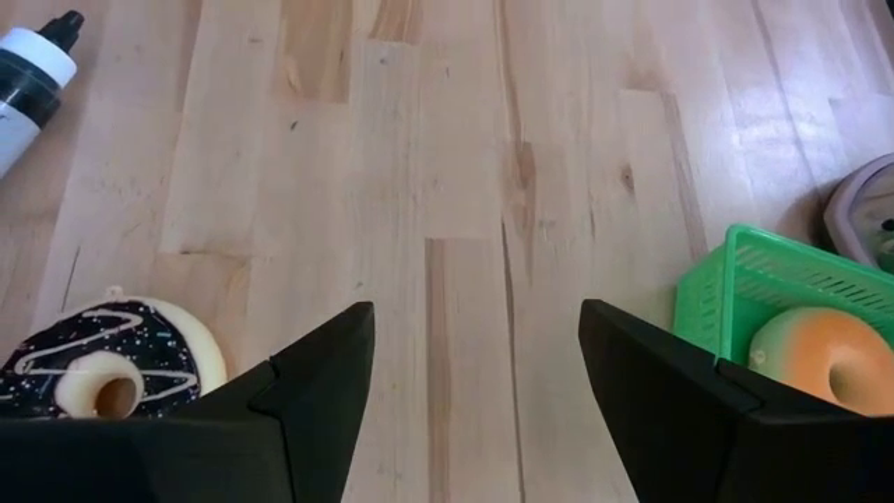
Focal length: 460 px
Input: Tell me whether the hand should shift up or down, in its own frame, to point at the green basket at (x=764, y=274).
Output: down
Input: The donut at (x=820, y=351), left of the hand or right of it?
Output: right
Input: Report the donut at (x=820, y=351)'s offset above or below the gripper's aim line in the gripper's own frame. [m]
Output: down by 0.076
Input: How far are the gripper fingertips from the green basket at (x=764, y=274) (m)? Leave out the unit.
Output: 0.205
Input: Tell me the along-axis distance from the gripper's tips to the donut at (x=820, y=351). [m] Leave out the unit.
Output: 0.103
